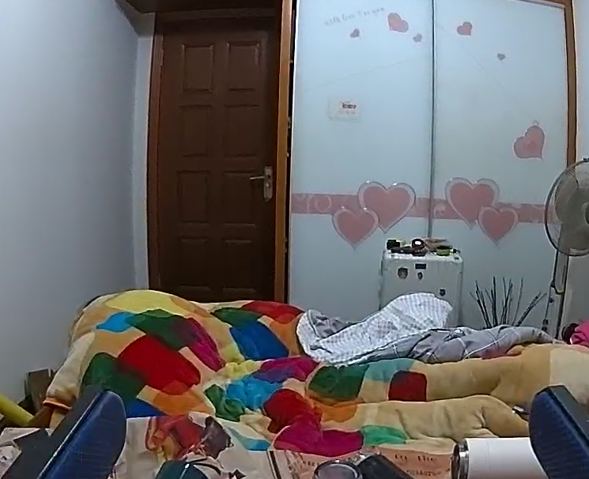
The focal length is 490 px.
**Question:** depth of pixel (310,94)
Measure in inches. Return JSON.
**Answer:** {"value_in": 93.1}

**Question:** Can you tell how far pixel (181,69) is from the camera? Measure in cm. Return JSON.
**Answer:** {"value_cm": 297.5}

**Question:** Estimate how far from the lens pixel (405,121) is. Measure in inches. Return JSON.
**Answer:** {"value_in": 92.3}

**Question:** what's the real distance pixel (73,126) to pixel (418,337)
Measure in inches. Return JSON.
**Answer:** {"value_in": 76.5}

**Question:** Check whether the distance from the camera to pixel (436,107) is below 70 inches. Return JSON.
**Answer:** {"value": false}

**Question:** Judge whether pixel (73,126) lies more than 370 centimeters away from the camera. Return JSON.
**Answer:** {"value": false}

